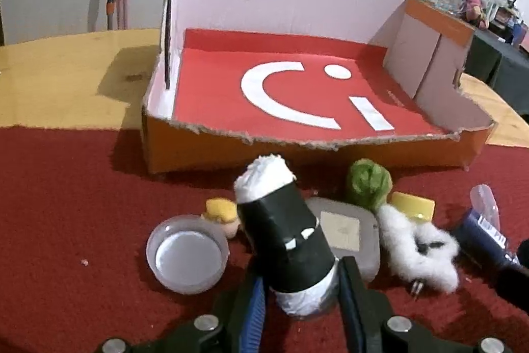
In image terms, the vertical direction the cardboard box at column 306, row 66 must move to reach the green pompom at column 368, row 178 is down.
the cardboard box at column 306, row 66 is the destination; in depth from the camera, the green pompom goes farther
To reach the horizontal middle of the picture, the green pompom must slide left.
